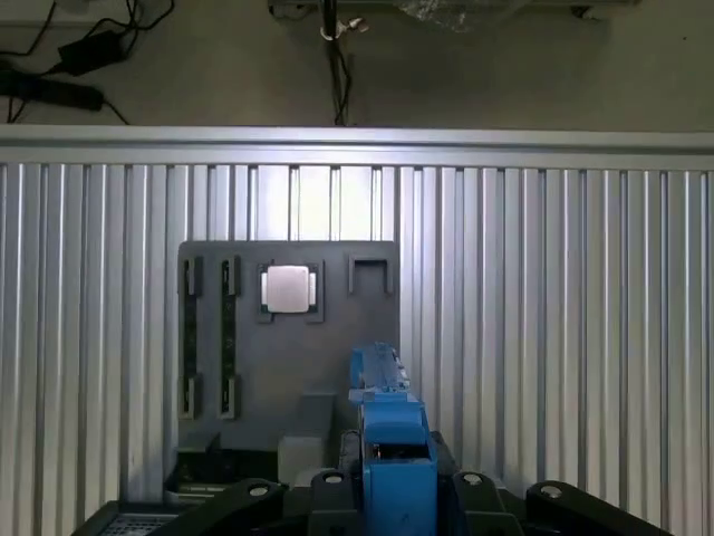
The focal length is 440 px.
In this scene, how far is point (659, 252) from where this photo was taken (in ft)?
1.385

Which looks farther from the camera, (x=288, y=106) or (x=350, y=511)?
(x=288, y=106)

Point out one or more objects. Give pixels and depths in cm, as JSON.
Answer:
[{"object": "small square silver chip", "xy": [288, 289], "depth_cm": 39.5}, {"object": "grey fixture tray", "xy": [290, 369], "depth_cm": 40.7}]

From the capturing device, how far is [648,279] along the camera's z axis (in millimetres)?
421

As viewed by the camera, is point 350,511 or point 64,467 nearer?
point 350,511

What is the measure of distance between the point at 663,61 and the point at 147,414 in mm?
1616

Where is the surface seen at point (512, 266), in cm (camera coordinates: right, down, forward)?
(14.9, -0.7, 41.8)

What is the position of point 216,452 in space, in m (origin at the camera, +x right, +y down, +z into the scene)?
(-0.120, 0.155, 0.376)

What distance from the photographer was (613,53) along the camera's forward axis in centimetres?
129.5

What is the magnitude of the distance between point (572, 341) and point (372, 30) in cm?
117.5

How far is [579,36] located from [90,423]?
1.532 metres

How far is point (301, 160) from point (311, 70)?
98.9cm

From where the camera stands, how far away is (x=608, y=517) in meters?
0.090

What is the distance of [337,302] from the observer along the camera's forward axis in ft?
1.340

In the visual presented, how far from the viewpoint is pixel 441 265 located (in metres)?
0.419

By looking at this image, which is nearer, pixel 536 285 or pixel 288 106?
pixel 536 285

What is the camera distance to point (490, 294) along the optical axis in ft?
1.368

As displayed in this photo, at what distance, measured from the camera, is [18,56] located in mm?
1256
